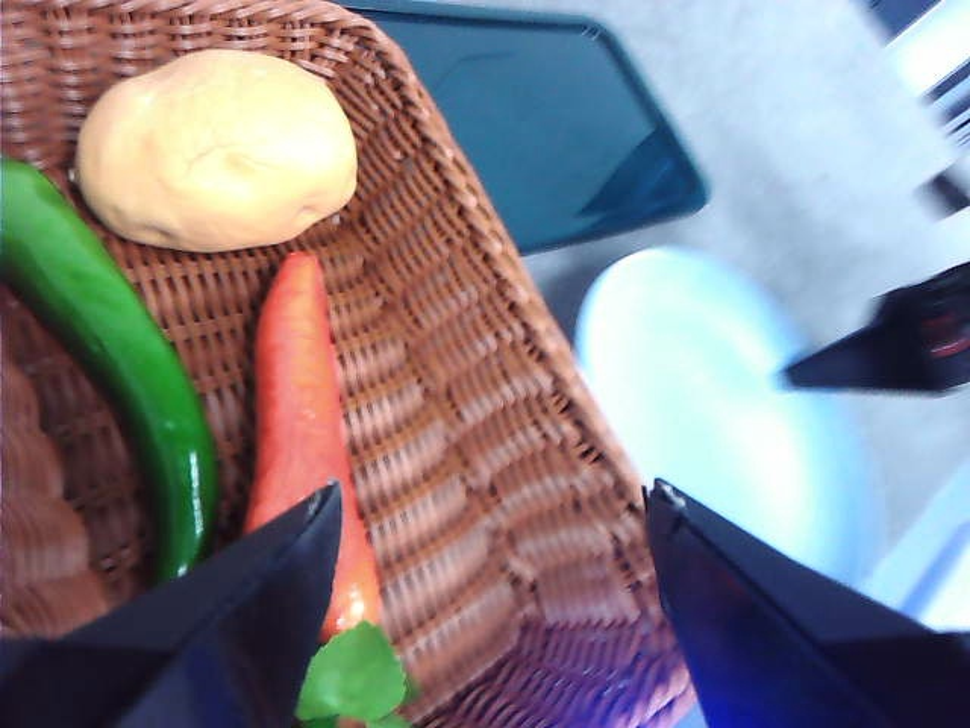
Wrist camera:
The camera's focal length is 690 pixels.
From the wrist camera, does the green pepper at (105, 335) show up left or right of the gripper? Tell me briefly.
Answer: I'd say left.
how far sideways is the yellow-brown potato at (215, 146) from the tool tip
I need it in inches. Tell me briefly.
Answer: Approximately 3 inches left.
The distance from the gripper fingertips to the dark flat tray at (561, 122) is what in inches? Tell me briefly.
Answer: About 14 inches from the dark flat tray at (561, 122).
What is the depth gap between the gripper fingertips and the wicker basket at (455, 379), along the approach direction only in inches? Tell me briefly.
Answer: 6 inches.
Is the fingertip distance to the carrot at (303, 411) shorter than 2 inches?
Answer: No.
Would you say the wicker basket at (455, 379) is left or right of the gripper? Tell me briefly.
Answer: Should be left.
